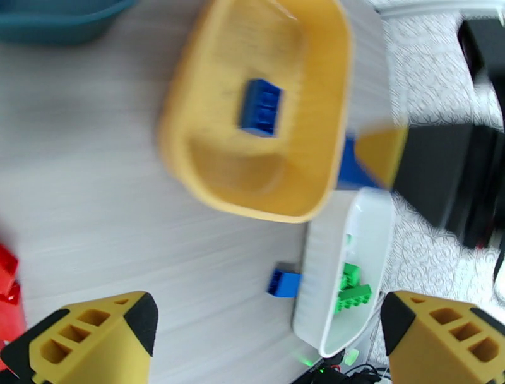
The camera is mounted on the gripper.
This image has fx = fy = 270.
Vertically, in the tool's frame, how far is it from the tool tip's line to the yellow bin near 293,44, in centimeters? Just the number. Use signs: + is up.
10.9
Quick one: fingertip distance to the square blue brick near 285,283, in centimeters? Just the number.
21.9
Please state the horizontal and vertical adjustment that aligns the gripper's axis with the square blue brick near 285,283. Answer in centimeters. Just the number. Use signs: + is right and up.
2.9, -15.0
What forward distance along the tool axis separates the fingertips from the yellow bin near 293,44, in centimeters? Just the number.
26.6
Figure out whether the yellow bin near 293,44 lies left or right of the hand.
right
